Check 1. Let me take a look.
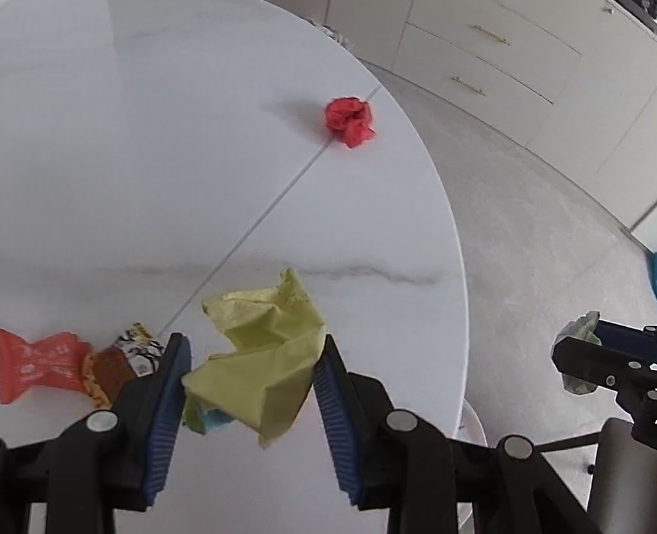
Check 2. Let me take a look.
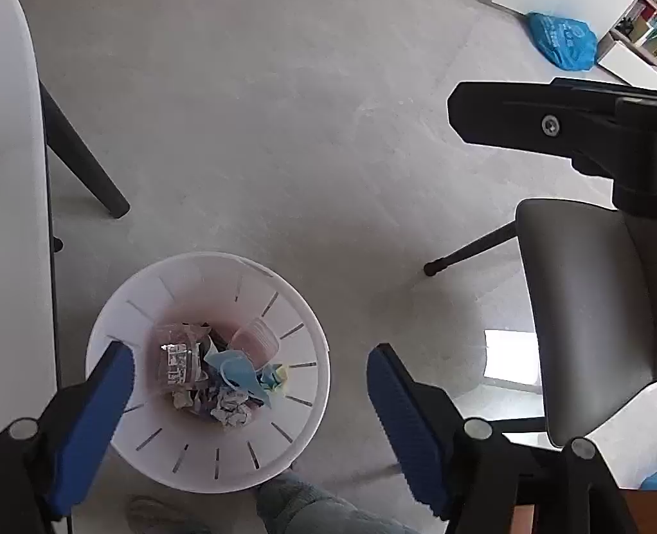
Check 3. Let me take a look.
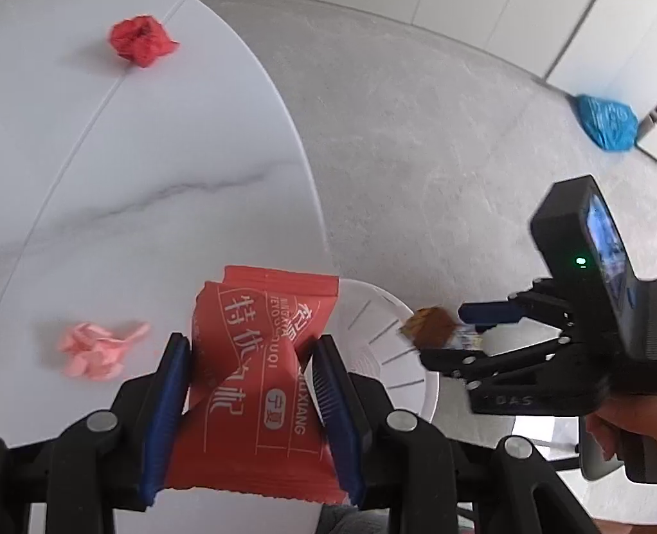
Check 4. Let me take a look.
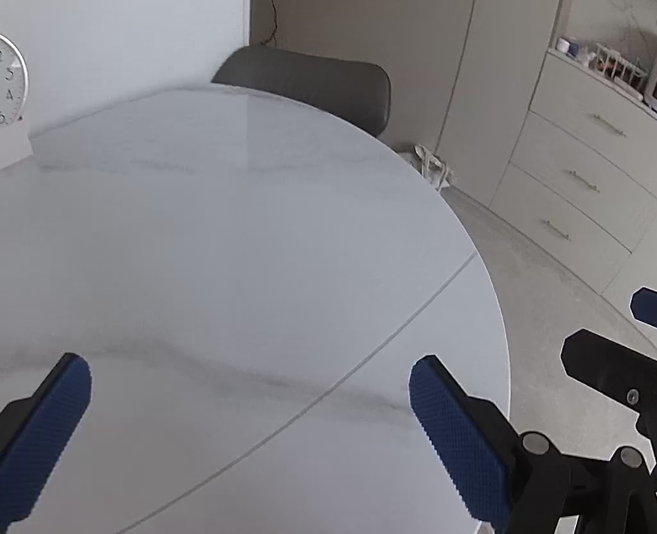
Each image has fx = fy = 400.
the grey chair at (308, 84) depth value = 918 mm
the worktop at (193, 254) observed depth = 503 mm
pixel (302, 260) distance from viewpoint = 529 mm
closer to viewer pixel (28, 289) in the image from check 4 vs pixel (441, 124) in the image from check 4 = pixel (28, 289) in the image from check 4
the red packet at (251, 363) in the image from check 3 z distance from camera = 99 mm
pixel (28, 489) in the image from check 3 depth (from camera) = 53 mm
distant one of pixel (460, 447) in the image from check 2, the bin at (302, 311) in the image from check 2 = the bin at (302, 311) in the image from check 2
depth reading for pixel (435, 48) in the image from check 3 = 1651 mm
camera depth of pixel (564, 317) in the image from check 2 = 597 mm
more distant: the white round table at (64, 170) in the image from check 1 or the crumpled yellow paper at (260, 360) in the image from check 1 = the white round table
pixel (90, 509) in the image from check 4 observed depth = 264 mm
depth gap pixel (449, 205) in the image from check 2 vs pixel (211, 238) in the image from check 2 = 196 mm
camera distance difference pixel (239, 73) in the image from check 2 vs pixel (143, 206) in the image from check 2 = 178 mm
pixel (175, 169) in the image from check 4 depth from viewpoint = 630 mm
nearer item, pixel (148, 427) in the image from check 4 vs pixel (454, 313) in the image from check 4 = pixel (148, 427) in the image from check 4
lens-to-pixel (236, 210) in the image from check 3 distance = 266 mm
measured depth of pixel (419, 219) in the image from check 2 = 1089 mm
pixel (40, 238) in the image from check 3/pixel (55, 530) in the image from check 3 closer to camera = pixel (55, 530) in the image from check 3
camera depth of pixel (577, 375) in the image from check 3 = 169 mm
